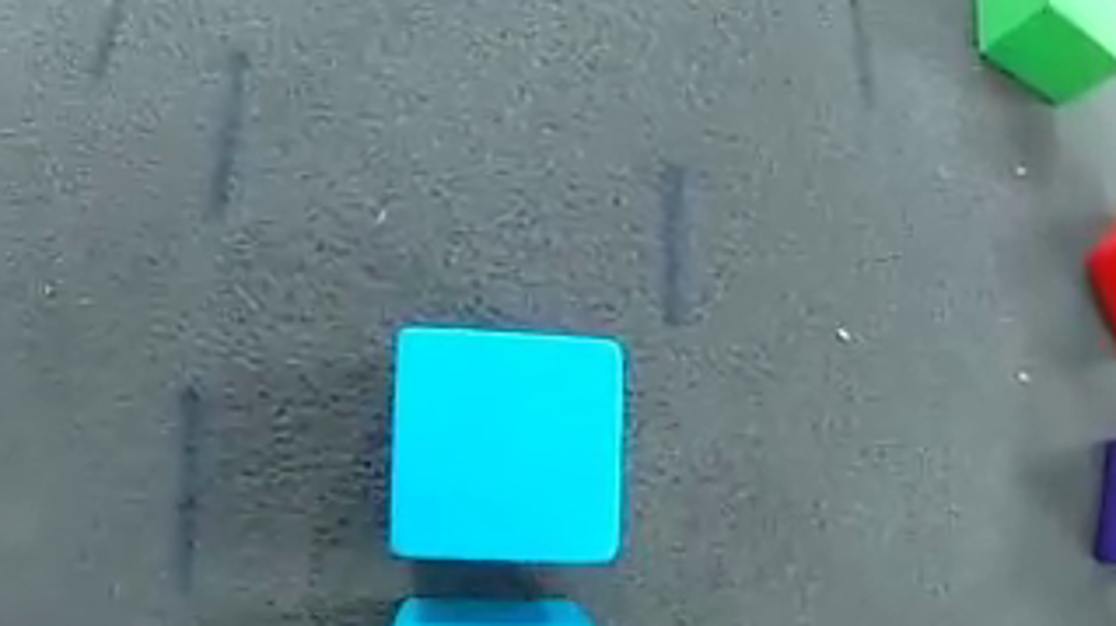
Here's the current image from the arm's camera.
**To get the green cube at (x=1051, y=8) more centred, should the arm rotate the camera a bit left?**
no

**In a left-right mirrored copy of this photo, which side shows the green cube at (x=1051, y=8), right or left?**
left

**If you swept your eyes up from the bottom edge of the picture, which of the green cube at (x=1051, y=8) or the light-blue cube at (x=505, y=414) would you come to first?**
the light-blue cube

